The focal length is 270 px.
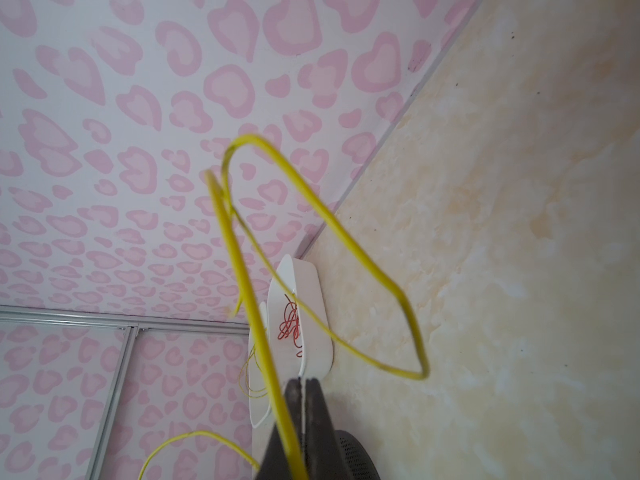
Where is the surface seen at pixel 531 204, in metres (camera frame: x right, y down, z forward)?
(0.179, -0.029, 0.243)

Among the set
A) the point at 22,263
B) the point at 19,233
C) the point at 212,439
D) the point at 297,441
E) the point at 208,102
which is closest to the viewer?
the point at 297,441

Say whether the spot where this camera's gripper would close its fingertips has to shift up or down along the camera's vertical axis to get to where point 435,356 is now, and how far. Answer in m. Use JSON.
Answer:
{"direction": "down", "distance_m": 0.065}

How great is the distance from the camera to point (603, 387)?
7.35 inches

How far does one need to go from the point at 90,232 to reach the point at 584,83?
0.795m

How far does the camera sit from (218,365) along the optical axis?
0.914 m

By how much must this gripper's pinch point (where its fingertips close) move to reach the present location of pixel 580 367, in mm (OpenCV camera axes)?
(187, 31, 104)

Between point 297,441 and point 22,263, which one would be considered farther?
point 22,263

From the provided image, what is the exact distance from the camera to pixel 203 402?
83.7 centimetres

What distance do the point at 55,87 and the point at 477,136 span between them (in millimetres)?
549

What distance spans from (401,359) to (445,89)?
0.318 meters

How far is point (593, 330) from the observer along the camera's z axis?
0.643 ft

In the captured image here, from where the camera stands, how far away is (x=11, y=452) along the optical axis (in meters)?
0.597

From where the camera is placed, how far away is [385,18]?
0.350 metres

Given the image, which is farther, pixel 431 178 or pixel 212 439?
pixel 212 439

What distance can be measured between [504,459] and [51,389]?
1.023 meters

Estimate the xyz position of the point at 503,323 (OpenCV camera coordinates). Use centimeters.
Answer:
(15.8, 6.8, 24.5)

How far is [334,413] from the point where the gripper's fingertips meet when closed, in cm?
40.7

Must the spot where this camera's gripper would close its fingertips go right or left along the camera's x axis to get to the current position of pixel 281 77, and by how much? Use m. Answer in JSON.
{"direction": "left", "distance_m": 0.048}

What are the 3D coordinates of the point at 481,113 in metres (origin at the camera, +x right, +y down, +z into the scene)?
(0.170, -0.125, 0.298)

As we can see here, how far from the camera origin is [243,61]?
1.183ft

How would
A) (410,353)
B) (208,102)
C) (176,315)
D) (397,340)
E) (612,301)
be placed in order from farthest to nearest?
(176,315) > (208,102) > (397,340) > (410,353) > (612,301)

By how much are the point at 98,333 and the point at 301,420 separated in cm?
103.0

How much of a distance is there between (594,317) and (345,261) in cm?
32.1

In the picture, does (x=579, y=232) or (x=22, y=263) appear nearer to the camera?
(x=579, y=232)

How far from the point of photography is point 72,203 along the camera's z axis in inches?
19.62

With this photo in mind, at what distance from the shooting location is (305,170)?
0.509 metres
